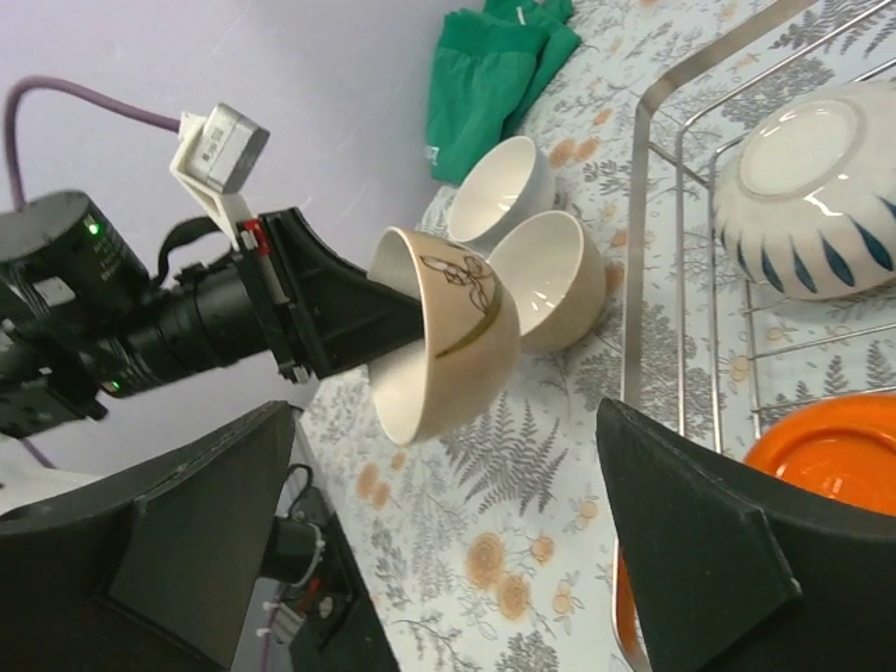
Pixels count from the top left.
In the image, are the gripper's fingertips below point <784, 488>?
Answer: No.
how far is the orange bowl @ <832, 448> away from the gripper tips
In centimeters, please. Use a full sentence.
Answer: Measured at the fingertips, my distance to the orange bowl @ <832, 448> is 14.7cm.
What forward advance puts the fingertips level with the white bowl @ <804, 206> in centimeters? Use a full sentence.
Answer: Counting only the direction the gripper points, the white bowl @ <804, 206> is ahead of the jaw tips by 12.7cm.
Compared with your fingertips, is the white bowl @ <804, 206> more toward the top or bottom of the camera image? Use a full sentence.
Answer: The white bowl @ <804, 206> is closer to the top edge than the fingertips.
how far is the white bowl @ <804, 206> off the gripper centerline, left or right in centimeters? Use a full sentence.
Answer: The sideways correction needed to align the end effector with the white bowl @ <804, 206> is 16.3cm right.
